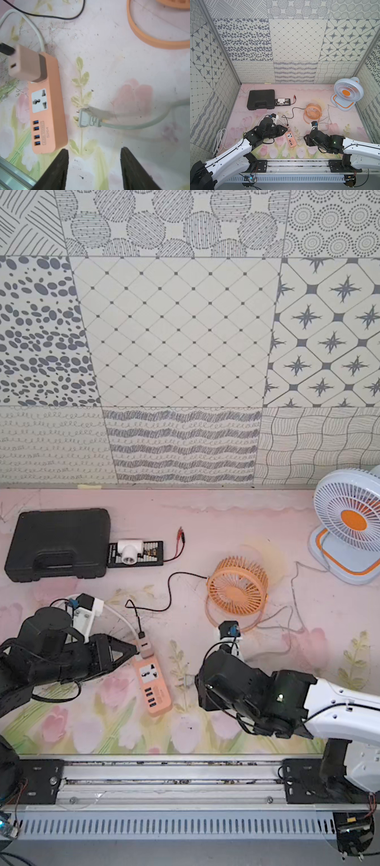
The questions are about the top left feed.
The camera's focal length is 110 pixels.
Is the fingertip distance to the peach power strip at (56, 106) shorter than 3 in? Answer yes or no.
no
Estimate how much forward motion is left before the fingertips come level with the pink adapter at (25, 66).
3.3 in
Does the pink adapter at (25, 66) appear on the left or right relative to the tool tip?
left
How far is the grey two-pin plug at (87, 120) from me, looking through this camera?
6.2 in
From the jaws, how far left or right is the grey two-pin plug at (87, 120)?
0.4 in left
